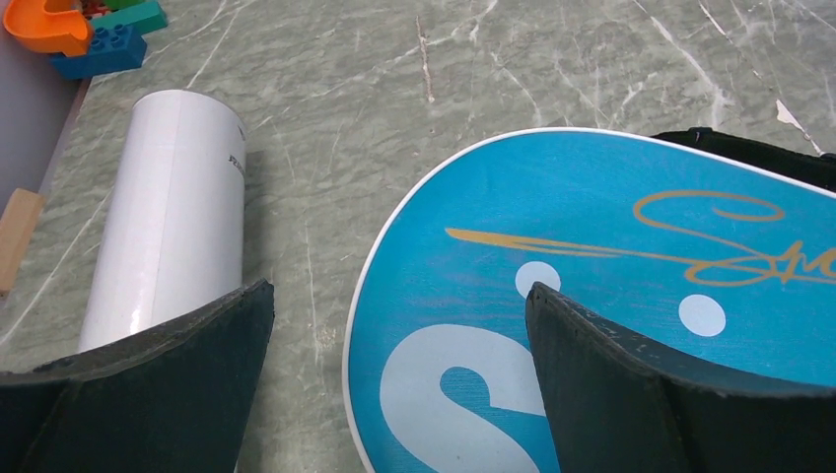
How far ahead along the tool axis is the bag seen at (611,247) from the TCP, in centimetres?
4.6 centimetres
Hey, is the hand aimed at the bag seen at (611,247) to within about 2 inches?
no
